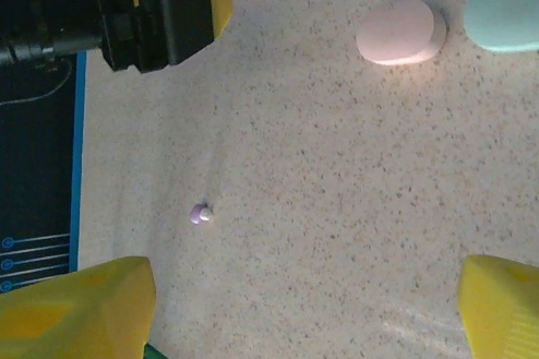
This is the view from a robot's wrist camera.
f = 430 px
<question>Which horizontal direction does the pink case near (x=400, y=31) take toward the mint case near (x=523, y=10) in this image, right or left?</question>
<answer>Right.</answer>
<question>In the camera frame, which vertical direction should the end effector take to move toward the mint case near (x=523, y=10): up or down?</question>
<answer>Up.</answer>
